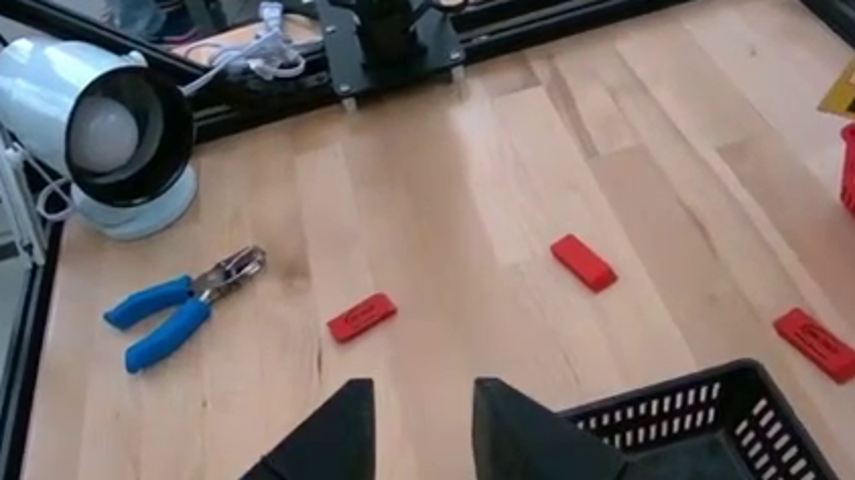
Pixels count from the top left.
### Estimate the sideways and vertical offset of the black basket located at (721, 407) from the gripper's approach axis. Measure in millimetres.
Right by 187mm, down by 133mm

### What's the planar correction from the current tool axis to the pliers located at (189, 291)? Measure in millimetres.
Left by 155mm, down by 129mm

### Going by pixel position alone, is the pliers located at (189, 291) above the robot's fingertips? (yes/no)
Yes

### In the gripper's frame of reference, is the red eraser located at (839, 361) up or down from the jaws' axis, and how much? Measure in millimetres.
Down by 118mm

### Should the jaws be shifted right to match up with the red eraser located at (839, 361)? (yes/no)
Yes

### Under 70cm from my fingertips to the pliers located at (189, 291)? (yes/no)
Yes

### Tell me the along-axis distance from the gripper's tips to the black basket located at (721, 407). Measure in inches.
~8.9in

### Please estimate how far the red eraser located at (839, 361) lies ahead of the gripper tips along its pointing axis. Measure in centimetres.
~25.4cm

